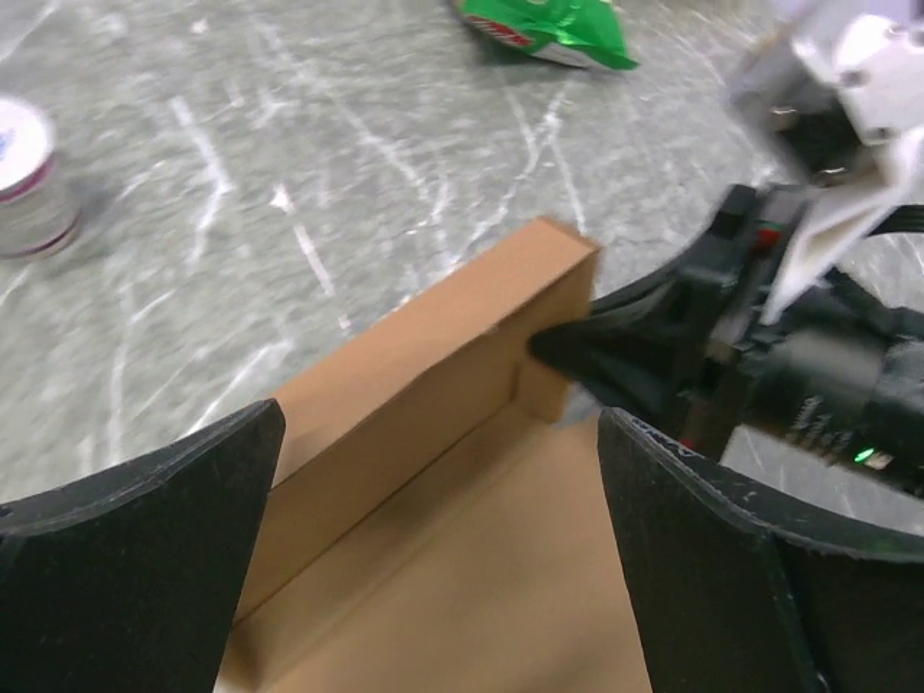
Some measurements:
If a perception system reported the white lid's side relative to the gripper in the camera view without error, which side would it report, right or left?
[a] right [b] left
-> [b]
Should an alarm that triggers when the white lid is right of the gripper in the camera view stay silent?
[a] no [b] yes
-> [b]
